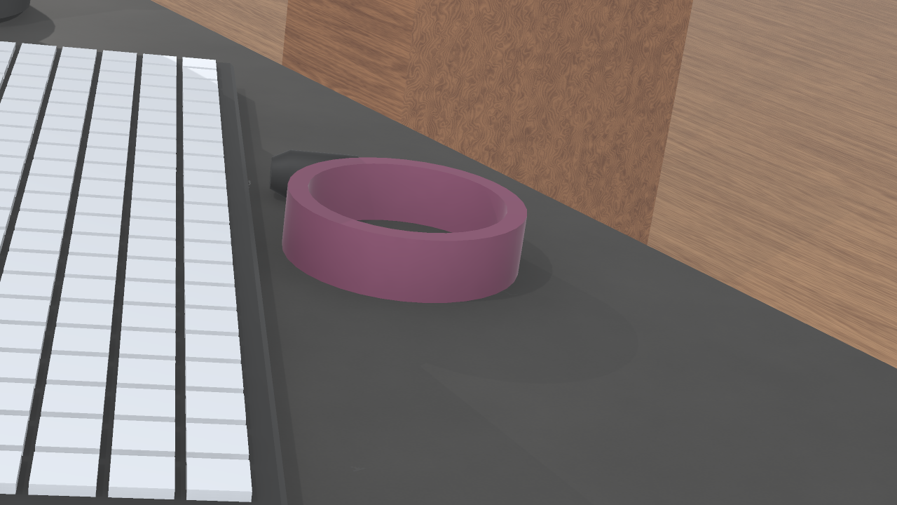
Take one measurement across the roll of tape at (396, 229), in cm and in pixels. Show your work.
Real size ≈ 8.8 cm
Edges: (285, 214), (521, 246)
Apparent size = sqrt((521 - 285)^2 + (246 - 214)^2) = 238 px
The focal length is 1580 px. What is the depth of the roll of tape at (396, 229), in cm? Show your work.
Distance = focal length * real size / apparent size = 1580 * 8.8 / 238 = 58.4 cm
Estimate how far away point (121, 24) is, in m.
0.88
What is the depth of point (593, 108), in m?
2.08
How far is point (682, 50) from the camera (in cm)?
214.6
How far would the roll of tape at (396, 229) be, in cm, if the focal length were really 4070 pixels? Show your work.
Distance = focal length * real size / apparent size = 4070 * 8.8 / 238 = 150.5 cm
